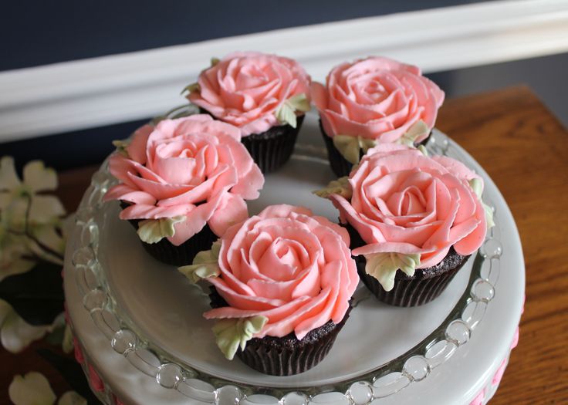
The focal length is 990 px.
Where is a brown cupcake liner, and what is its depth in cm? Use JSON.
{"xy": [286, 347], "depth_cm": 49.9}
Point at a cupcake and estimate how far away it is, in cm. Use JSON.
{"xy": [278, 288], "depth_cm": 48.7}
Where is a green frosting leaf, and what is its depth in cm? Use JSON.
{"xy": [237, 333], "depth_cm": 48.5}
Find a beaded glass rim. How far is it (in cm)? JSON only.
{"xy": [272, 395], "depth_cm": 50.9}
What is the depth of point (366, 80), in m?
0.595
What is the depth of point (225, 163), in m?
0.548
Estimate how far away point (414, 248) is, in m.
0.506
